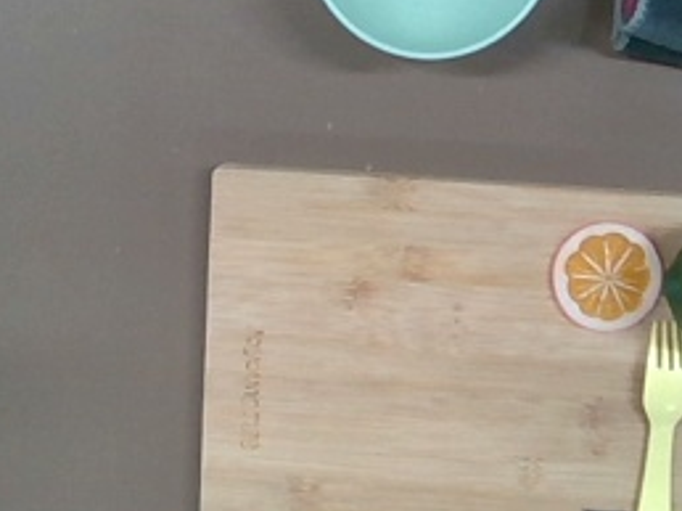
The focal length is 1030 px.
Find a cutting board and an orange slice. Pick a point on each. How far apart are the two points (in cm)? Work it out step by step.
Cutting board: pixel (416, 430), depth ≈ 55.3 cm
Orange slice: pixel (604, 276), depth ≈ 53.2 cm
Offset across the image ≈ 12.9 cm
Depth offset = 55.3 - 53.2 = 2.1 cm
Straight-line distance = sqrt(offset across the image^2 + depth offset^2) = sqrt(12.9^2 + 2.1^2) = 13.1 cm
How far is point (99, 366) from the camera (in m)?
0.574
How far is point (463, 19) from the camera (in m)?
0.507
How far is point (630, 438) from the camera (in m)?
0.547
